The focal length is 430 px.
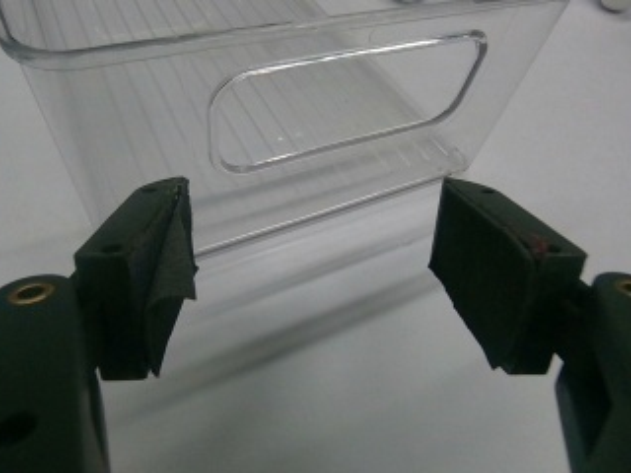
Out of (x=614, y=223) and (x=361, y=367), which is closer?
(x=361, y=367)

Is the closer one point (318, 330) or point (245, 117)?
point (318, 330)

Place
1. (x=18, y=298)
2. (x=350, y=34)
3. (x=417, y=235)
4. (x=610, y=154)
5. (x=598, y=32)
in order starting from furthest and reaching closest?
(x=598, y=32)
(x=610, y=154)
(x=417, y=235)
(x=350, y=34)
(x=18, y=298)

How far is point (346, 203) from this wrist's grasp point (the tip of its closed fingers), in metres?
0.065

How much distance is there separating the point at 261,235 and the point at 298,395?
0.058 m

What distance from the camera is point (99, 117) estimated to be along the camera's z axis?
8.6cm

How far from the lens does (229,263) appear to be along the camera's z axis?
0.482ft

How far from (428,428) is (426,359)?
0.021 metres

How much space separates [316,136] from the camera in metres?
0.191

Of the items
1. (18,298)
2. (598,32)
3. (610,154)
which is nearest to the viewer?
(18,298)

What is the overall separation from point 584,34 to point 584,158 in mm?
139

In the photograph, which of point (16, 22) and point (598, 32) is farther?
point (598, 32)

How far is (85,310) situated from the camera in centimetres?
7.1

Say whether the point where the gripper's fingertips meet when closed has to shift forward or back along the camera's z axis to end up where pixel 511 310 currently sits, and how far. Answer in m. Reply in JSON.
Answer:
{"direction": "back", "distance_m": 0.025}

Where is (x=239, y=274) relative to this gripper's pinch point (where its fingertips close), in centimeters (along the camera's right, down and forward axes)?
(-2.5, 1.8, 3.7)

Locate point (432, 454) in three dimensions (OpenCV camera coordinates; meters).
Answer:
(0.033, 0.061, 0.121)

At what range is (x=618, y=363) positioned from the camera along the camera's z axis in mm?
62

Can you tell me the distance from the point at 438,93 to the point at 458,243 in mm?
152

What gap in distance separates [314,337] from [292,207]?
0.053 m

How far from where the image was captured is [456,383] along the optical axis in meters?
0.135

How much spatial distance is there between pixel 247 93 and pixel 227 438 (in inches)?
5.94

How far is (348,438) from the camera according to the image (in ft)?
0.393

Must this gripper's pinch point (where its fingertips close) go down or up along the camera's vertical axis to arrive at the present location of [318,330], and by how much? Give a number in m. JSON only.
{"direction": "down", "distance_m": 0.035}

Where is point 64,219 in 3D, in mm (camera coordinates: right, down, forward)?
(-89, -6, 146)

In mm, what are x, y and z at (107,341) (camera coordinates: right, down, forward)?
(-37, 19, 74)

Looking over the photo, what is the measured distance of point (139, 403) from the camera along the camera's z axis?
11.6cm

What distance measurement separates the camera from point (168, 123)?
0.096m
